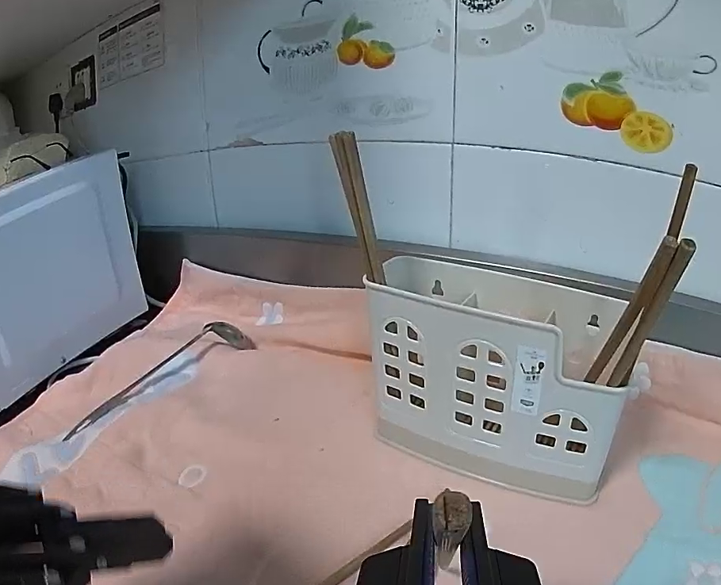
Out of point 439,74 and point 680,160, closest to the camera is point 680,160.
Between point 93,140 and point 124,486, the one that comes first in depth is point 124,486.
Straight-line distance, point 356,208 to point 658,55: 28.5 cm.
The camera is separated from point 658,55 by 32.2 cm.
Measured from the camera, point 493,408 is 32.0 cm away.
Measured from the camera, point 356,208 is 33.0 cm away.
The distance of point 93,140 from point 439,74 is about 62.0 cm.
